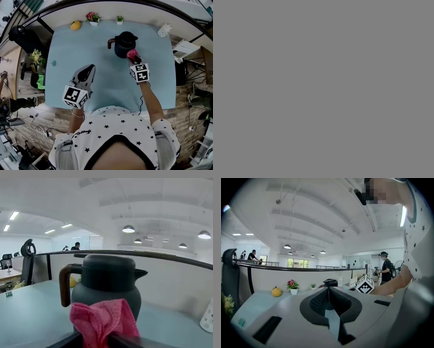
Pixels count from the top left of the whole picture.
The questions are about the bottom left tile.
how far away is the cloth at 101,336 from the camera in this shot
7.2 centimetres

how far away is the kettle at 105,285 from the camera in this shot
12.3 centimetres

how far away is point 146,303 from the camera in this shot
44.3 centimetres

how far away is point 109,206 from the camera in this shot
423.8 centimetres

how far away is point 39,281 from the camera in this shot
94.2 centimetres

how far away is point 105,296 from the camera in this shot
12.0 centimetres

